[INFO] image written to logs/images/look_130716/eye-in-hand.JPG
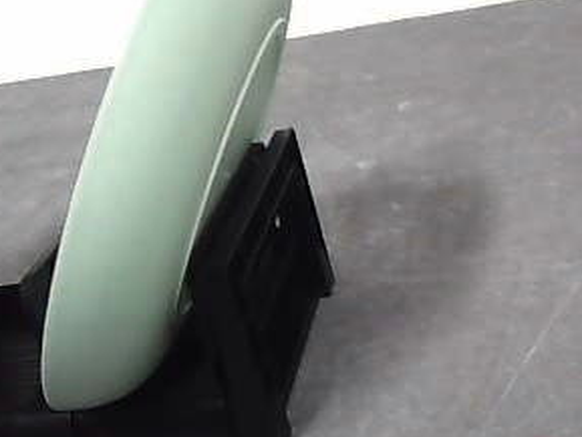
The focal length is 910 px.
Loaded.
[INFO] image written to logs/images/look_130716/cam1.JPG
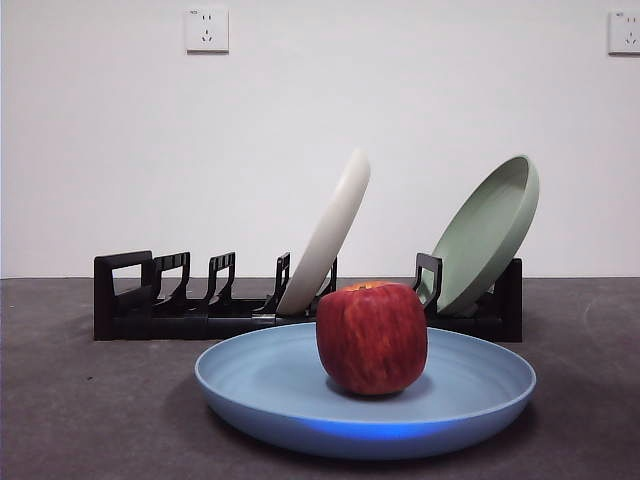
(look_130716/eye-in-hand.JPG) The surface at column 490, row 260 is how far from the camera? 40.3 cm
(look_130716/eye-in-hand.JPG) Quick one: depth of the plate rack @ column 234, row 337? 30.4 cm
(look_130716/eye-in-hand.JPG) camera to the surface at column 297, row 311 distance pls 37.4 cm
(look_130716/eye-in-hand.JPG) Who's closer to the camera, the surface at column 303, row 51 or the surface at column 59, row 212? The surface at column 59, row 212
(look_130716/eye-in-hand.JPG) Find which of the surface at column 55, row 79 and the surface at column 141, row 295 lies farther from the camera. The surface at column 55, row 79
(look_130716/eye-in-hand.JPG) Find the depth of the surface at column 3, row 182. 63.9 cm
